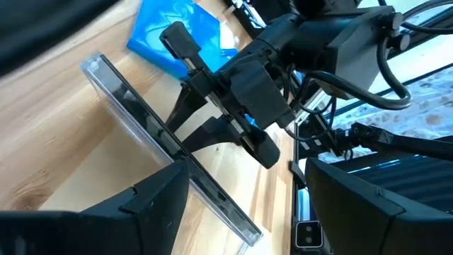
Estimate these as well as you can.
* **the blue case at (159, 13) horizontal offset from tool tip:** 108 millimetres to the left.
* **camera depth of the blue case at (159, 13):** 321 millimetres.
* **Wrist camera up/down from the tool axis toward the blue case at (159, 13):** Up.
